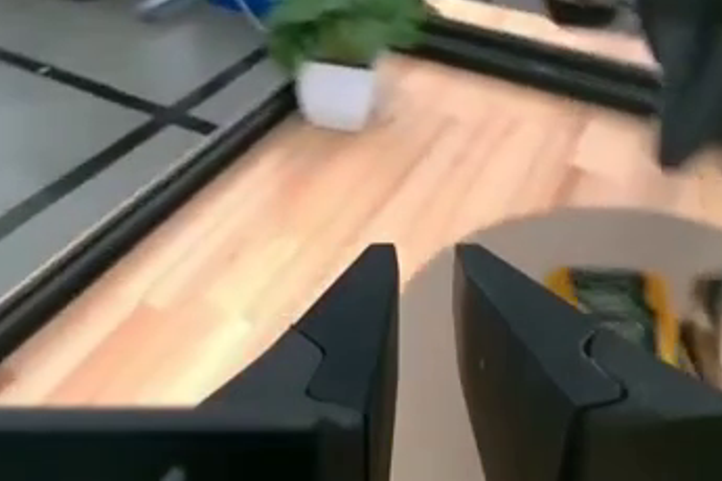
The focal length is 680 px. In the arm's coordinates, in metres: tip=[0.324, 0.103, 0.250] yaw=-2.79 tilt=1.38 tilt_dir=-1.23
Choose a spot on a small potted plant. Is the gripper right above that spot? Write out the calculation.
Small potted plant: pixel (340, 40)
Spot straight below the gripper: below the picture
Error right in the picture ≈ -0.024 m
Error up in the picture ≈ 0.428 m
Picture right, in the arm's axes = (cos(yaw), sin(yaw)) = (cos(-2.79), sin(-2.79)) = (-0.939, -0.344)
Picture up, in the arm's axes = (-sin(yaw), cos(yaw)) = (0.344, -0.939)
Move = error right × picture right + error up × picture up = -0.024 × (-0.939, -0.344) + 0.428 × (0.344, -0.939) = (0.170, -0.394) m
New position = tip + move = (0.324, 0.103) + (0.170, -0.394) = (0.494, -0.291) m
Length of the move = √(0.170² + (-0.394)²) = 0.429 m
Lined up (within 0.02 m)? 0.429 ≥ 0.02, so no
